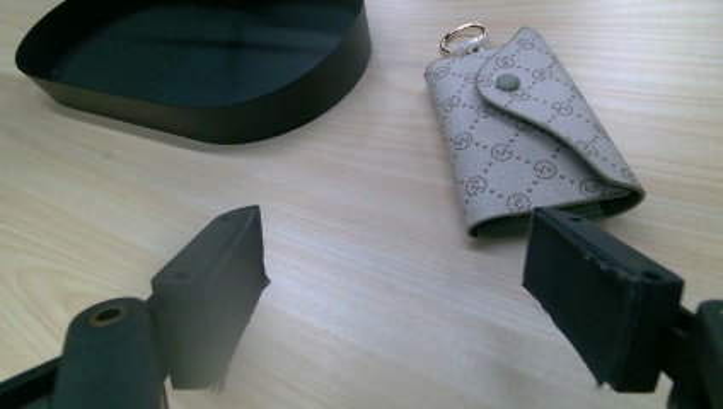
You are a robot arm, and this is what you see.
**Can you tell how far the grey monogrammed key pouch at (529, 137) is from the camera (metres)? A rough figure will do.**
About 0.15 metres from the camera.

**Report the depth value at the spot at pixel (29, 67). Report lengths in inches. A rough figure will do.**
11 inches from the camera.

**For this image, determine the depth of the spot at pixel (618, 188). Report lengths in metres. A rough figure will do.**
It's 0.14 metres away.

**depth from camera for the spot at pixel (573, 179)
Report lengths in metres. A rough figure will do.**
It's about 0.14 metres away.

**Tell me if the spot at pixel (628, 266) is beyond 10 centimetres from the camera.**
no

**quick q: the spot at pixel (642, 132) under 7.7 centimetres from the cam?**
no

